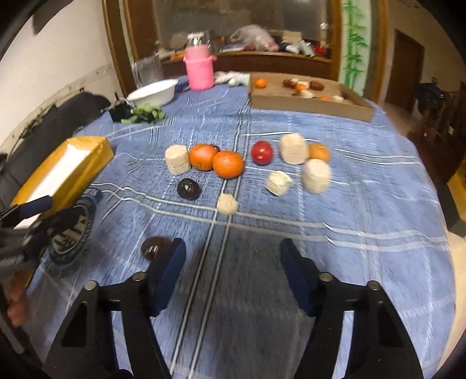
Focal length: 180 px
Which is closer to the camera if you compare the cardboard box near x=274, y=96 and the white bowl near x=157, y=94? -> Of the cardboard box near x=274, y=96 and the white bowl near x=157, y=94, the lower depth value goes to the cardboard box.
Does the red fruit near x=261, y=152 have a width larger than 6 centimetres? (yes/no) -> No
